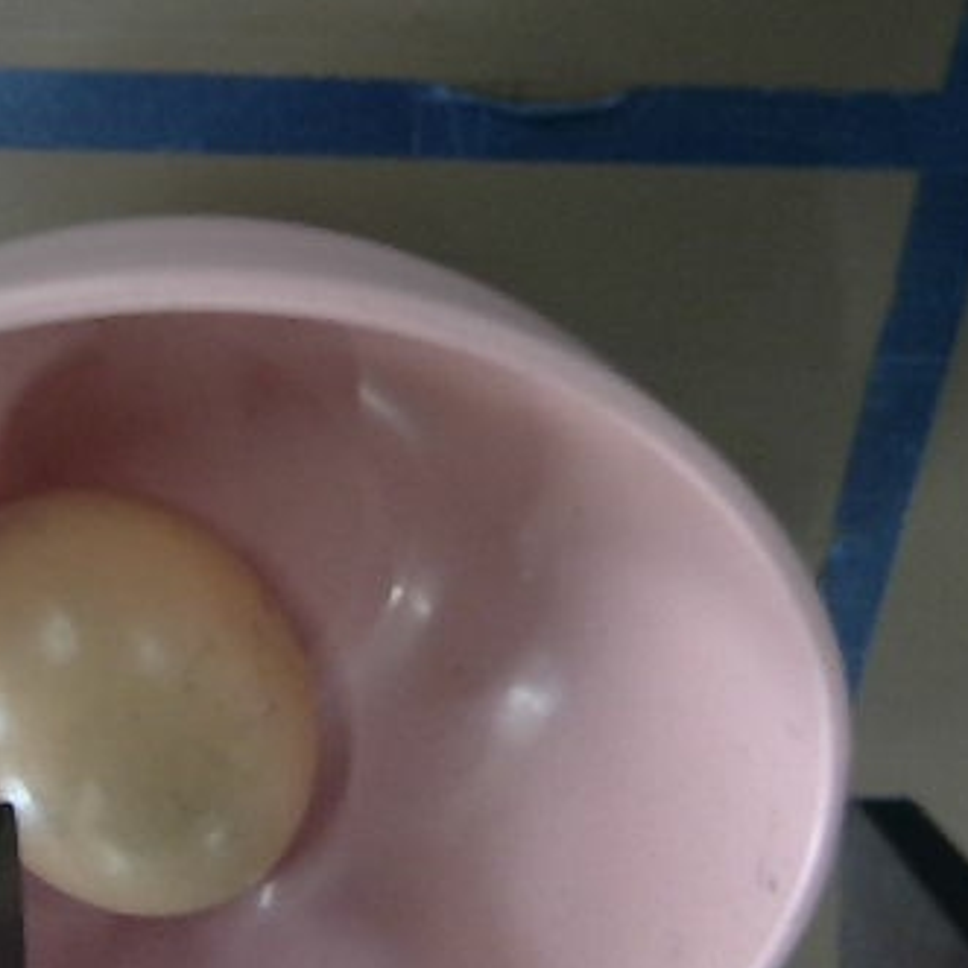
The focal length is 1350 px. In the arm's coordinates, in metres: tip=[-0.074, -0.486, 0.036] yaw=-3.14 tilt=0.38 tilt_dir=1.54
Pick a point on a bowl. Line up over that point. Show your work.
Bowl: pixel (568, 837)
Spot straight below the gripper: (406, 702)
Offset right in the image: about 0.020 m
Offset up in the image: about -0.006 m
Image right, in the arm's axes = (cos(yaw), sin(yaw)) = (cos(-3.14), sin(-3.14)) = (-1.000, -0.002)
Image up, in the arm's axes = (-sin(yaw), cos(yaw)) = (0.002, -1.000)
Move = offset right * image right + offset up * image up = 0.020 * (-1.000, -0.002) + (-0.006) * (0.002, -1.000) = (-0.020, 0.006) m
New position = tip + move = (-0.074, -0.486) + (-0.020, 0.006) = (-0.094, -0.480) m
Length of the move = sqrt((-0.020)^2 + 0.006^2) = 0.021 m
Lined up already (within 0.02 m)? 0.021 >= 0.02, so no
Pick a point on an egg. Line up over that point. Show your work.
Egg: pixel (118, 677)
Spot straight below the gripper: (406, 702)
Offset right in the image: about -0.035 m
Offset up in the image: about 0.016 m
Image right, in the arm's axes = (cos(yaw), sin(yaw)) = (cos(-3.14), sin(-3.14)) = (-1.000, -0.002)
Image up, in the arm's axes = (-sin(yaw), cos(yaw)) = (0.002, -1.000)
Move = offset right * image right + offset up * image up = -0.035 * (-1.000, -0.002) + 0.016 * (0.002, -1.000) = (0.035, -0.016) m
New position = tip + move = (-0.074, -0.486) + (0.035, -0.016) = (-0.039, -0.502) m
Length of the move = sqrt(0.035^2 + (-0.016)^2) = 0.038 m
Lined up already (within 0.02 m)? 0.038 >= 0.02, so no
